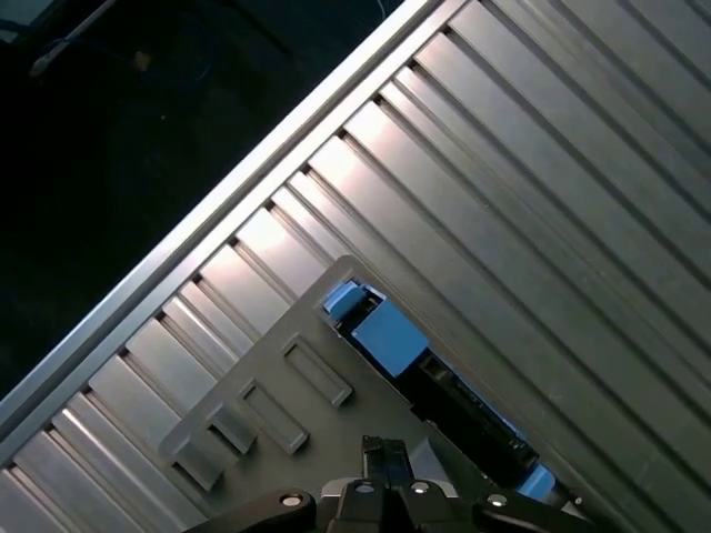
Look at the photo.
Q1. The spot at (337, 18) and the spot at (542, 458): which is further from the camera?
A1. the spot at (337, 18)

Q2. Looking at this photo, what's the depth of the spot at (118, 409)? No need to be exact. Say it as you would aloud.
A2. three hundred thirty-two millimetres

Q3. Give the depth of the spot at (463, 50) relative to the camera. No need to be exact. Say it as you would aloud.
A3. three hundred forty-eight millimetres

